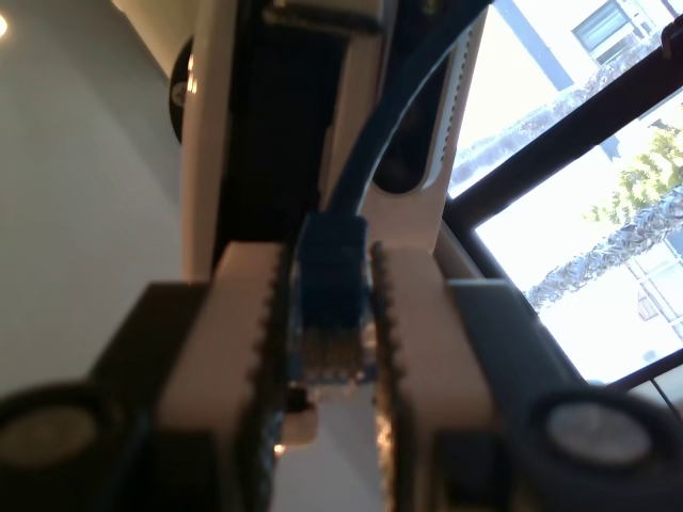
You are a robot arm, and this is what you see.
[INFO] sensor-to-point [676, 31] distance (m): 2.01
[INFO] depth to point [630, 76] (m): 2.20
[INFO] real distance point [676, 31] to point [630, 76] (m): 0.21
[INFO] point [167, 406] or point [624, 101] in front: point [167, 406]
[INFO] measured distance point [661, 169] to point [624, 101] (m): 1.36
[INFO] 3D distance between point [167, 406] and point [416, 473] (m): 0.03
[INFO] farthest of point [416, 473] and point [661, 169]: point [661, 169]
